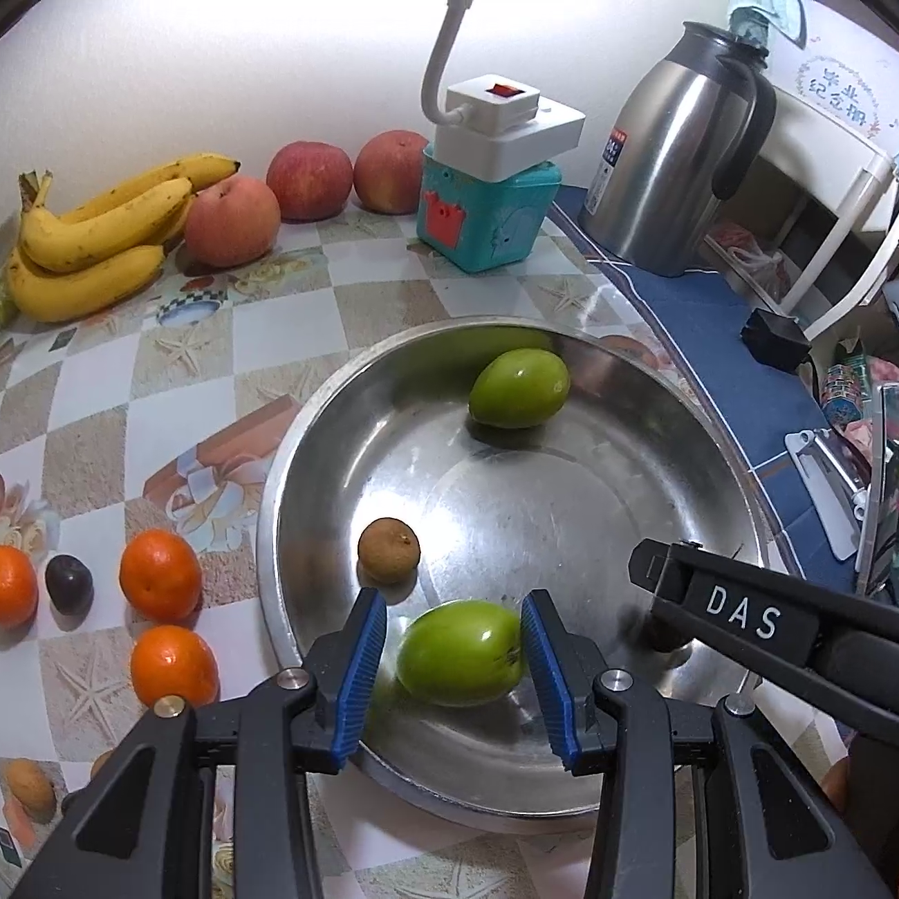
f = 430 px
If the frame stays fixed, which way must the picture move to put the steel bowl seen at 705,443 in the centre, left or right? Left.
Suppose the robot wants the steel bowl seen at 705,443 dead centre in its view. Should it rotate the camera left or right? Right.
